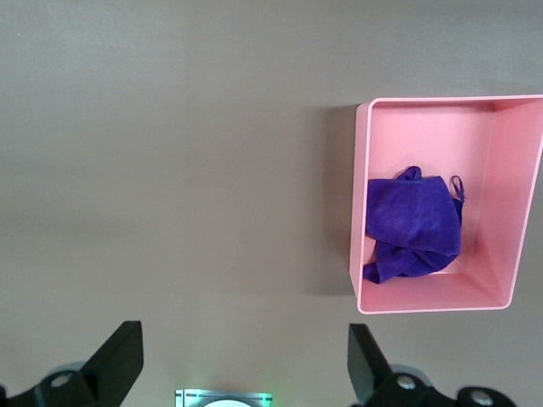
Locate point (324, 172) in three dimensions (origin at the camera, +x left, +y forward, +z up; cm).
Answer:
(-8.7, 58.2, 5.1)

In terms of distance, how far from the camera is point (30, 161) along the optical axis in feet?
1.854

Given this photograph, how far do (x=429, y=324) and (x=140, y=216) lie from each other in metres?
0.576

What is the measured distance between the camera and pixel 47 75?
52.7 cm

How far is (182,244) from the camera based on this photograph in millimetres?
614

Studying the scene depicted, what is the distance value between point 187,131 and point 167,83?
0.252 feet

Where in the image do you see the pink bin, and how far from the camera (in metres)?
[357, 211], 0.550 metres

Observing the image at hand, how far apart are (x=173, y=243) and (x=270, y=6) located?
1.339ft

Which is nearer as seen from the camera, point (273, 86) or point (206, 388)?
point (273, 86)

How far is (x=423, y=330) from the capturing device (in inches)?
26.64

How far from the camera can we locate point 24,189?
0.579 meters

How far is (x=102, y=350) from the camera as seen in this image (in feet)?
0.407

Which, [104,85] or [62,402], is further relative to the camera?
[104,85]

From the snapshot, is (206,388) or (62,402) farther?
(206,388)

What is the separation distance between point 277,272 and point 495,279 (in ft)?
1.208

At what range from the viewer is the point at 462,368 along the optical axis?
70.5 centimetres

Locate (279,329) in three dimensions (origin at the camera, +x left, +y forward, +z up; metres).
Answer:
(-0.016, 0.671, -0.242)

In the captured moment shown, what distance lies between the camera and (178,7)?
0.504 meters
